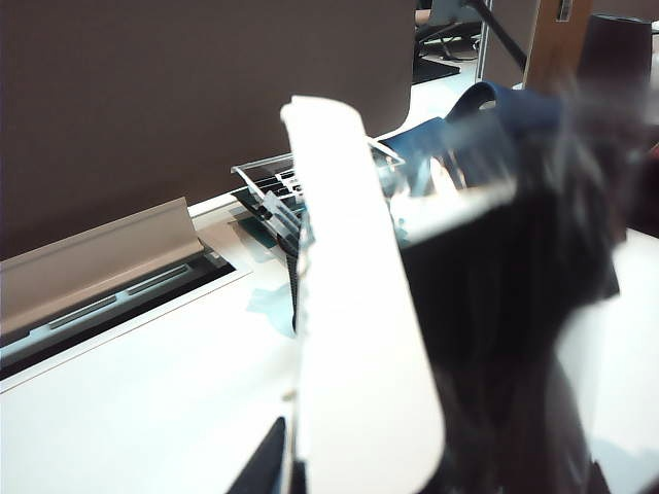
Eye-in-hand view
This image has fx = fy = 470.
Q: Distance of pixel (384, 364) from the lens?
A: Around 7.2 centimeters.
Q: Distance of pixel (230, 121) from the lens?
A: Around 57.6 centimeters.
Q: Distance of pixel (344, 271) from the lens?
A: Around 8.7 centimeters.
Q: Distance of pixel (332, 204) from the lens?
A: Around 10.2 centimeters.
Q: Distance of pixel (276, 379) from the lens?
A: Around 38.4 centimeters.
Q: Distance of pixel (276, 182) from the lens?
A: Around 52.6 centimeters.
